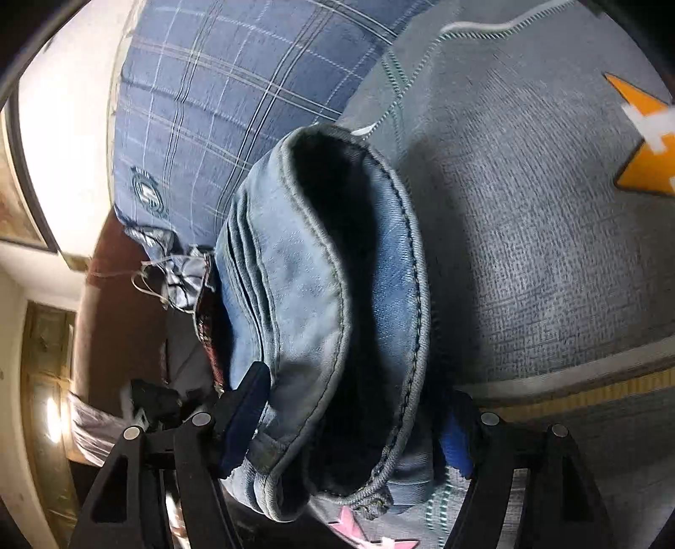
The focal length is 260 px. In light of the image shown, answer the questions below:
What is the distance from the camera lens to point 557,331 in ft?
0.228

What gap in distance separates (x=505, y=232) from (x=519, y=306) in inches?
1.25

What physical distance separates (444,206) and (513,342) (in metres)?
0.071

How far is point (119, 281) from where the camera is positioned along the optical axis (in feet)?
2.131

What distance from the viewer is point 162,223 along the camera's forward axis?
1.849 ft

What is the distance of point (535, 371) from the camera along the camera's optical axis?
7.4cm

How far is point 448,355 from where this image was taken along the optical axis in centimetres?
10.6

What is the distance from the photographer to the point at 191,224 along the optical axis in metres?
0.547

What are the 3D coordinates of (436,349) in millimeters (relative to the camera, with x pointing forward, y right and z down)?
(111, 44, 23)

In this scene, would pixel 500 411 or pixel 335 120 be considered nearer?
pixel 500 411

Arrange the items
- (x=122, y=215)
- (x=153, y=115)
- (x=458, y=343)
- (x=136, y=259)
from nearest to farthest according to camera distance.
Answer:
(x=458, y=343) → (x=153, y=115) → (x=122, y=215) → (x=136, y=259)

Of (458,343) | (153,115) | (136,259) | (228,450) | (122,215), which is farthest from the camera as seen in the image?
(136,259)

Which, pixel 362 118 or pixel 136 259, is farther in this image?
pixel 136 259

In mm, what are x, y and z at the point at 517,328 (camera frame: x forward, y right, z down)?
(83, 69, 12)

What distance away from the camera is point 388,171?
0.087m

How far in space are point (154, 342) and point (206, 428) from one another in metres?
0.828

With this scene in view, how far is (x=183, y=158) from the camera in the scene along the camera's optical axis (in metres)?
0.386

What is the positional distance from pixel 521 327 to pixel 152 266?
0.853 m

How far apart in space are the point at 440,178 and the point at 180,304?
0.678 meters

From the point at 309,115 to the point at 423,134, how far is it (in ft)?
0.866

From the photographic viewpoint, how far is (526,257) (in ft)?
0.271

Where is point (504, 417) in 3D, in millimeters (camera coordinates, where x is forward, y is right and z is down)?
(78, 64, 46)

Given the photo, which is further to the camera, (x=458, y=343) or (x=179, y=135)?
(x=179, y=135)
